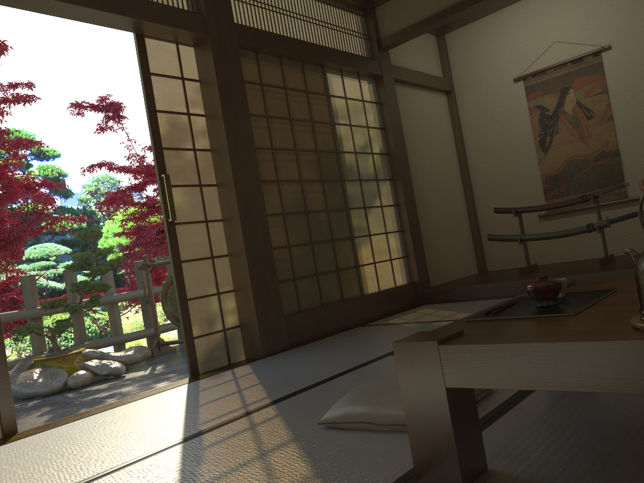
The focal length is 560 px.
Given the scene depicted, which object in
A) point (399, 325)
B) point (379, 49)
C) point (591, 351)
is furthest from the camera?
point (379, 49)

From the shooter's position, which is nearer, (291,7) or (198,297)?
(198,297)

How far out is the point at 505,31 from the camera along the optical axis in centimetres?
596

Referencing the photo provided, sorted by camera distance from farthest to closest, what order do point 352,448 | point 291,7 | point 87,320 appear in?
point 87,320 → point 291,7 → point 352,448

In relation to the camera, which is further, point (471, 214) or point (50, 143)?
point (50, 143)

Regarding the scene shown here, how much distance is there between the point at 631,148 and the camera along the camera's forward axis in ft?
17.3

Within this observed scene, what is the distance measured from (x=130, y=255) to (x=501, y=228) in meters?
4.63

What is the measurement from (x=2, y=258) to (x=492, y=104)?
17.8ft

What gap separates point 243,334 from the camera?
3.86 metres

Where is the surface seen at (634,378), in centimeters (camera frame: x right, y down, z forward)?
(58, 25, 103)

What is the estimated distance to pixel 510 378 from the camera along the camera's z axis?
1.19m

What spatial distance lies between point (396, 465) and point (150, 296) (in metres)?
4.72

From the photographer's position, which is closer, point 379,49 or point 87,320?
point 379,49

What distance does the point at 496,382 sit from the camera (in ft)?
3.97

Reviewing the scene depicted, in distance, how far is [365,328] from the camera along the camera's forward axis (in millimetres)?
4290

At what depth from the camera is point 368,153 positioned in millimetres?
5119

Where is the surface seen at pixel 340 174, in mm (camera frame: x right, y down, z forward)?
(159, -575, 4787)

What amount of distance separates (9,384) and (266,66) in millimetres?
2812

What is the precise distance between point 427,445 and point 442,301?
3898 mm

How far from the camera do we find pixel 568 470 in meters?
1.30

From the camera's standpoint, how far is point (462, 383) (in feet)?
4.16

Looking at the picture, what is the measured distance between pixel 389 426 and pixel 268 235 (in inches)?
91.2

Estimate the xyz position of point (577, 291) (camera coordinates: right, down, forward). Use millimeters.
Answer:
(828, 162, 1807)
